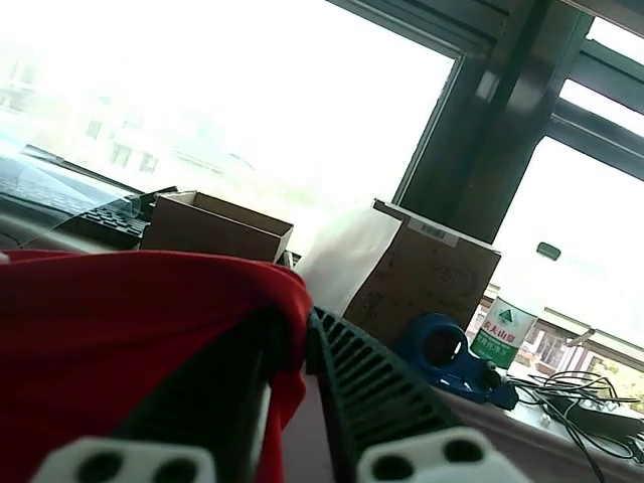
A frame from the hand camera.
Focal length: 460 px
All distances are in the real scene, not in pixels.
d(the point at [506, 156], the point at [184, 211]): 54.8 centimeters.
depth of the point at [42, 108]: 94.3 centimeters.
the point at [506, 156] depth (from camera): 78.8 centimeters.
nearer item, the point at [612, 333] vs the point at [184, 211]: The point at [184, 211].
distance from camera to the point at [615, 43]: 84.8 centimeters.
